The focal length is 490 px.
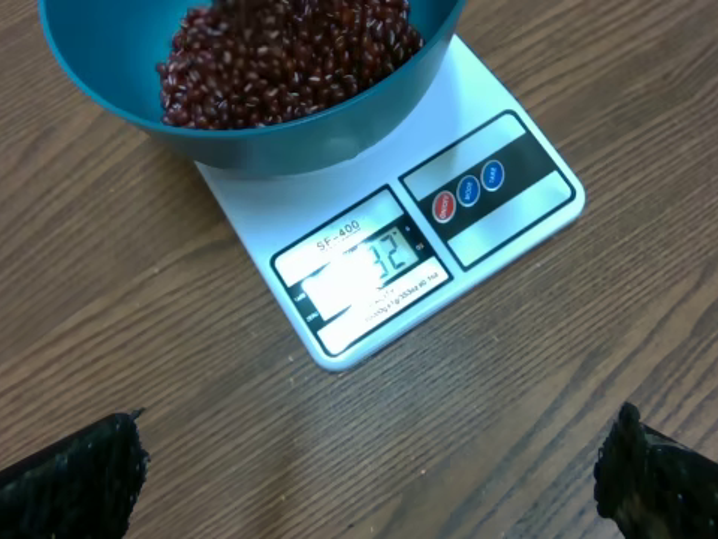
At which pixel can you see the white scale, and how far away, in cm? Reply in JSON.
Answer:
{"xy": [247, 202], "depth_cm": 24.1}

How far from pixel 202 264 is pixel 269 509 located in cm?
12.3

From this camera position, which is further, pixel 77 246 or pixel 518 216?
pixel 77 246

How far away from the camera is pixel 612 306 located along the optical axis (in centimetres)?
22.6

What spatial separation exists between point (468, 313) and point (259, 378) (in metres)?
0.10

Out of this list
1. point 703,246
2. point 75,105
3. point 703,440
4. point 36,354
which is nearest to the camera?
point 703,440

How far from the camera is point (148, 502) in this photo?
0.730ft

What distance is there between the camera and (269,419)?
0.747ft

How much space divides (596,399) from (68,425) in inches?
9.79

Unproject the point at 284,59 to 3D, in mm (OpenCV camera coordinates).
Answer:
(-33, -94, 219)

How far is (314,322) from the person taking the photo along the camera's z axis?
0.22 meters

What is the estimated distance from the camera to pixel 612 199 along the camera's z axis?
9.52 inches

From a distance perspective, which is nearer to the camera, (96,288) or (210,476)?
(210,476)

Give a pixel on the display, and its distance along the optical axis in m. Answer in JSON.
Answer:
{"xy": [377, 270], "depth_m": 0.226}

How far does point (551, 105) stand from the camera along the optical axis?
0.26 m

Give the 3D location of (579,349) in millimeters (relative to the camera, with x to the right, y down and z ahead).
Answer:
(103, 37, 222)

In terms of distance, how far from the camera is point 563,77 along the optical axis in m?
0.27

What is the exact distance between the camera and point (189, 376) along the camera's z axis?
0.24 m
